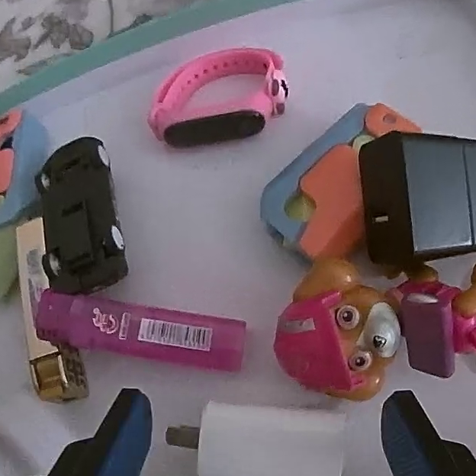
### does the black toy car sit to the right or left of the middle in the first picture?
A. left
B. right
A

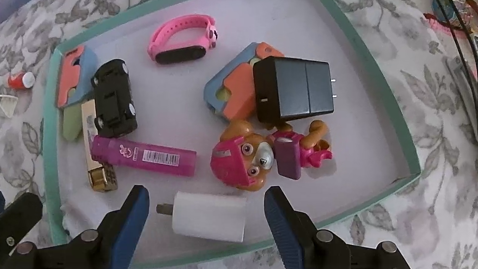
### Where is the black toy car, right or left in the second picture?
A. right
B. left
B

